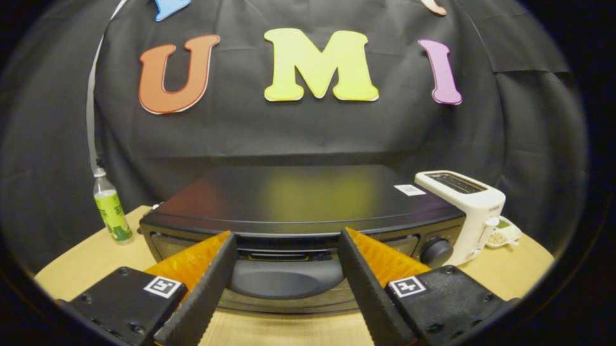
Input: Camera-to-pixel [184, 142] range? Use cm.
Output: 49.6
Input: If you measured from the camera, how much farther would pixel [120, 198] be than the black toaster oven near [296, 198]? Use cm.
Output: 28.8
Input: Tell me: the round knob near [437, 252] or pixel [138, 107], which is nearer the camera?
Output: round knob near [437, 252]
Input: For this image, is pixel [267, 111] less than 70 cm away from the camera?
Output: yes
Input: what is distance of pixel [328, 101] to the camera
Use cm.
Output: 53.6
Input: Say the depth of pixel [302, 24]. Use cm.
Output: 48.7
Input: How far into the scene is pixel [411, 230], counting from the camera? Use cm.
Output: 15.3
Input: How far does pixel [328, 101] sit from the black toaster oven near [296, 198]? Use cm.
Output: 41.6
